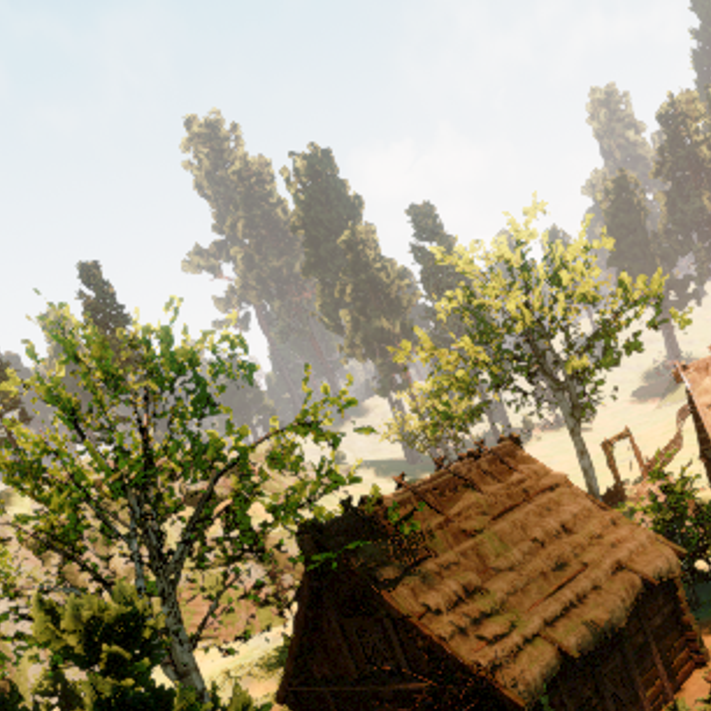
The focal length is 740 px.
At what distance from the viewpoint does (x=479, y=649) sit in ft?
49.3

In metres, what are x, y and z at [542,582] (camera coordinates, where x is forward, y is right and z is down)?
(17.43, 4.68, 5.70)

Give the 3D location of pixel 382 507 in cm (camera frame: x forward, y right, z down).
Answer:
(1874, 74, 401)

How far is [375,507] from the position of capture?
61.3 ft

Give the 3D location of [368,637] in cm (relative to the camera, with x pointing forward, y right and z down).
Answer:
(1777, 34, 712)

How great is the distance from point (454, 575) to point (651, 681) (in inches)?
250

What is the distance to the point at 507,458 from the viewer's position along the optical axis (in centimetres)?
2224

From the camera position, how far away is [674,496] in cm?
2259

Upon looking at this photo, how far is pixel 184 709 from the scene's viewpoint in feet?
36.4

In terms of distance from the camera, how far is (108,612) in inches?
453

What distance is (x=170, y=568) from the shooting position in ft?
59.1

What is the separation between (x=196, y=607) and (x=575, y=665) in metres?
28.9

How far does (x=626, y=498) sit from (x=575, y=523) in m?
24.1

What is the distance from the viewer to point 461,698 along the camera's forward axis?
14.1 m

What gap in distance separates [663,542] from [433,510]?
676 centimetres

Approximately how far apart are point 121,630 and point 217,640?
30410 millimetres

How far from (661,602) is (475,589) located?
6129mm

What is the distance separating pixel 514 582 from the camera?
1703cm
